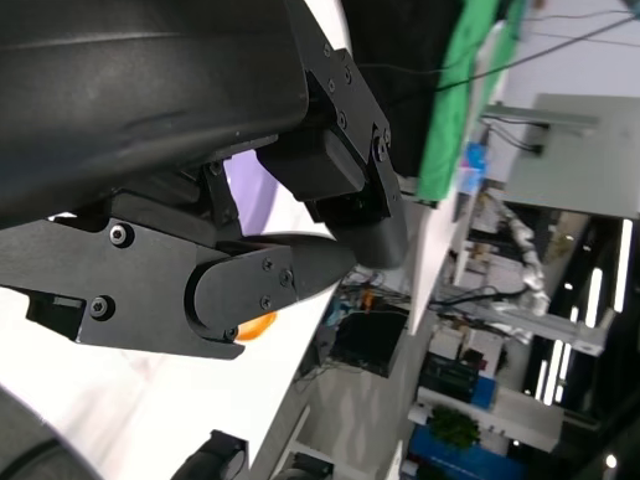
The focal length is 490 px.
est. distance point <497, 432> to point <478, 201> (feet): 14.2
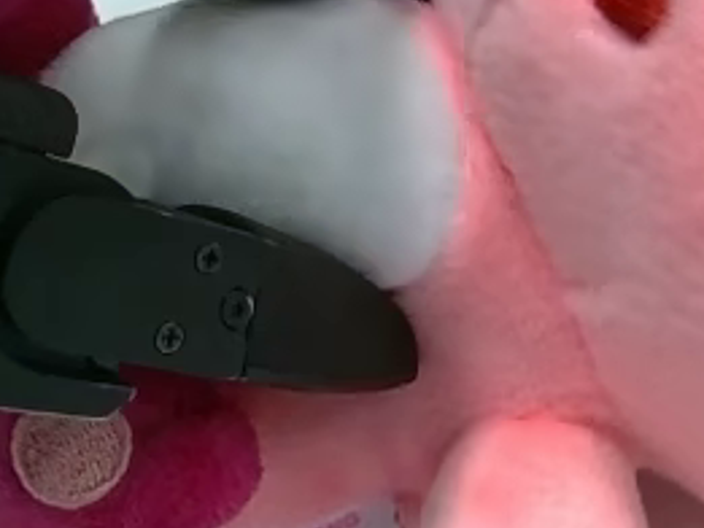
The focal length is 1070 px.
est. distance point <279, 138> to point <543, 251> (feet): 0.1
